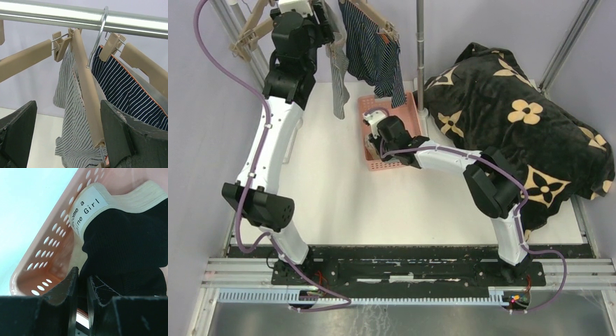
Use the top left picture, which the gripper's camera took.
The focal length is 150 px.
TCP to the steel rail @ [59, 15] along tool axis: 6.4 cm.
